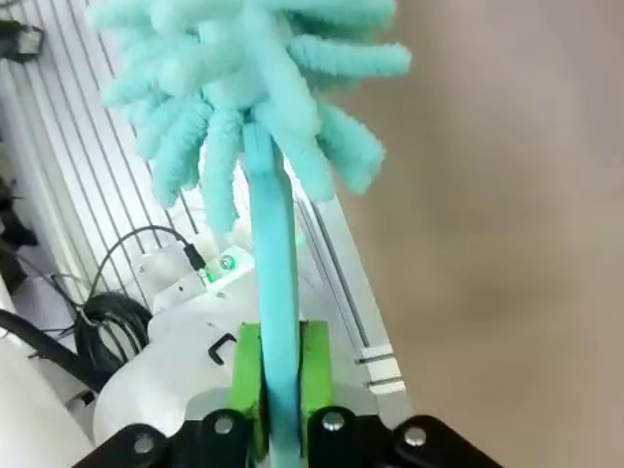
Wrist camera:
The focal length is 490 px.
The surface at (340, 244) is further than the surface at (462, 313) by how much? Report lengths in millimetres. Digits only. 164
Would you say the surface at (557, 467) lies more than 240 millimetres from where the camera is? Yes
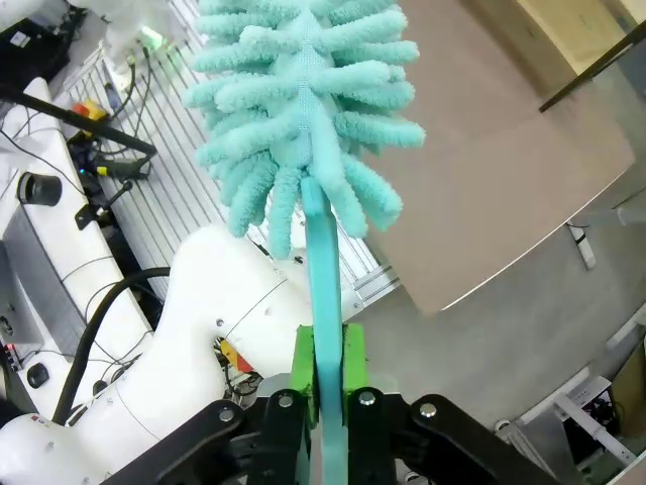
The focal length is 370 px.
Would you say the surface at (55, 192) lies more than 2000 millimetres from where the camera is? No
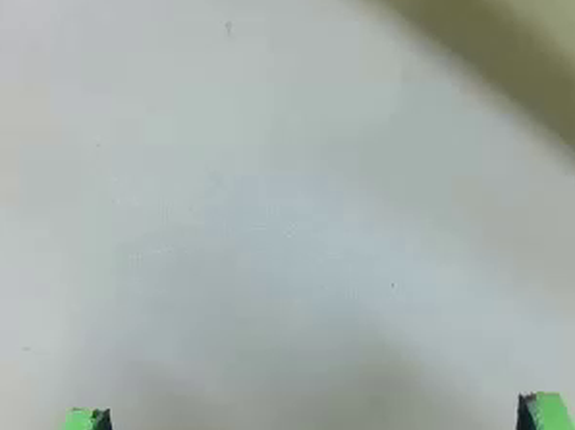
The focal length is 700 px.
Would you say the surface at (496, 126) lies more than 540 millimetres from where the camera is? No
